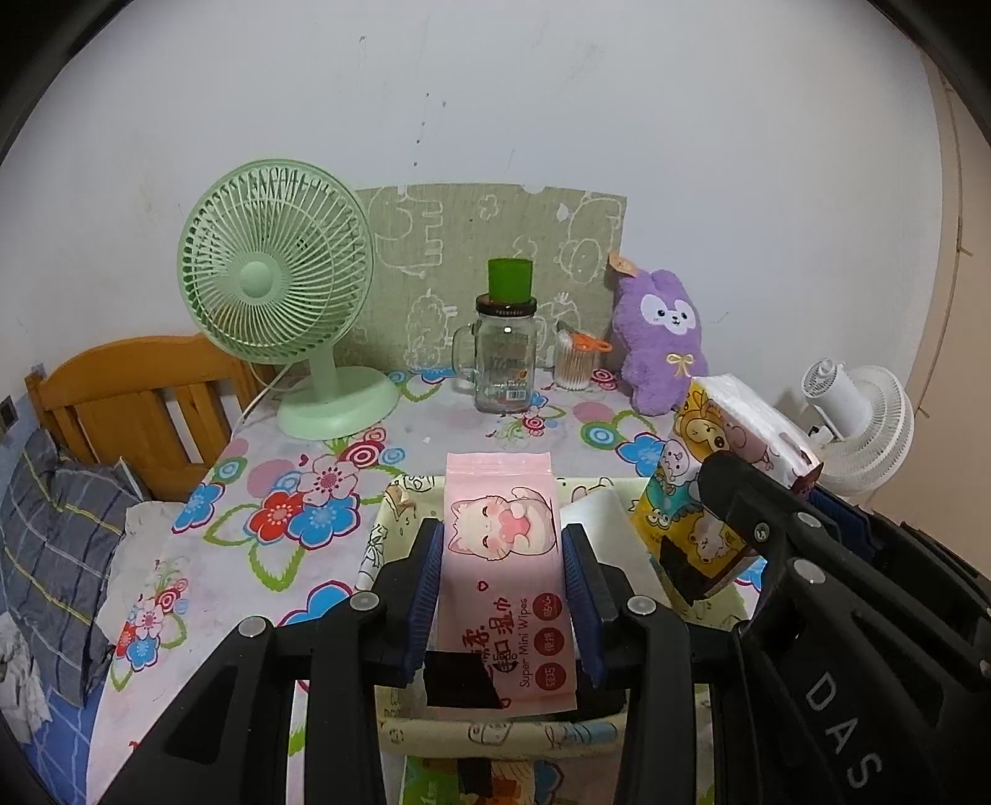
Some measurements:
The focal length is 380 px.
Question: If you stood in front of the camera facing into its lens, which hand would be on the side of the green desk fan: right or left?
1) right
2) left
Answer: 1

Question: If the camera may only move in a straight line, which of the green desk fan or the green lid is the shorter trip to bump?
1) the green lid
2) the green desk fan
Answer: 2

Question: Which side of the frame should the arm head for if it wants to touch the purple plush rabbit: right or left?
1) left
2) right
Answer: 2

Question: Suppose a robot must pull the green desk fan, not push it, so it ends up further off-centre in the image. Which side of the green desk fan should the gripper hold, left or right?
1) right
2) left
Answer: 2

